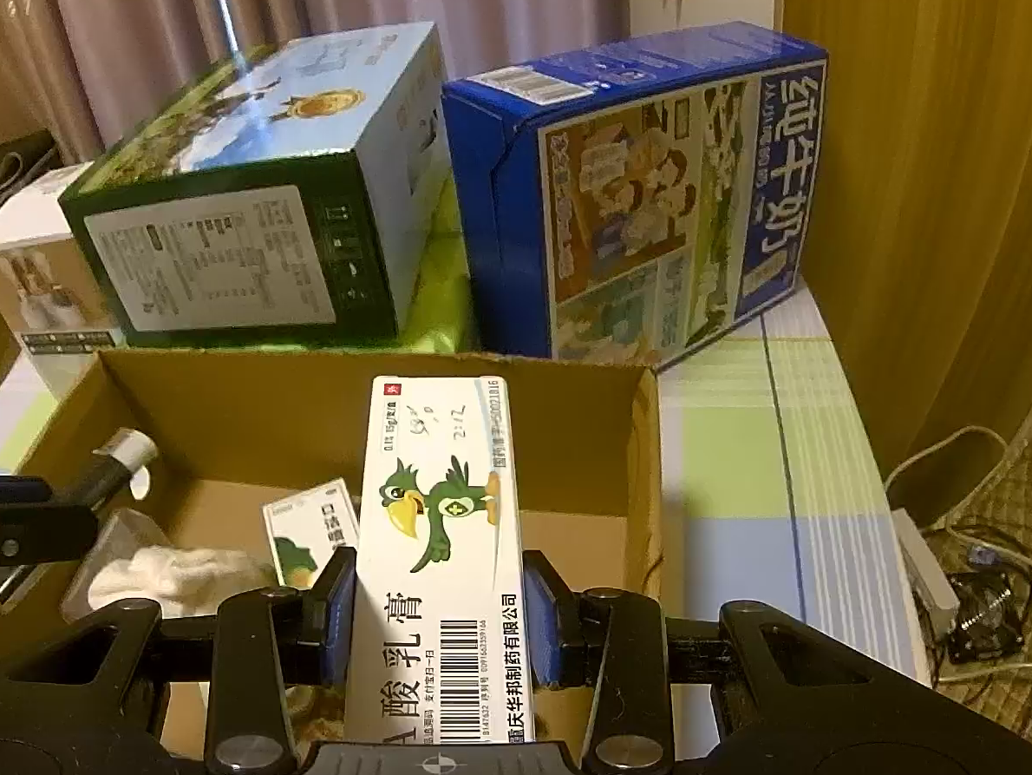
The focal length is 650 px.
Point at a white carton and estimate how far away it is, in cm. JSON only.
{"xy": [437, 664], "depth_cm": 12.0}
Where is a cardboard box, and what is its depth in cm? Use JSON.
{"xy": [635, 186], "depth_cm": 35.0}
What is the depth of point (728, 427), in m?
0.431
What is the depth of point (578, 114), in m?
0.303
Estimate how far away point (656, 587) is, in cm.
22.7
